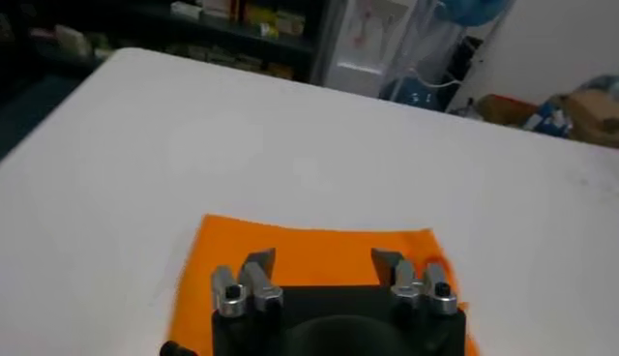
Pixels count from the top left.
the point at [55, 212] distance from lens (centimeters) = 30
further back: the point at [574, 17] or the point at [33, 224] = point at [574, 17]
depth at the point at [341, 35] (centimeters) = 144
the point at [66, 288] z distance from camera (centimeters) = 26
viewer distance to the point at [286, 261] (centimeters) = 32
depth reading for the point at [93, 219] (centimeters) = 30
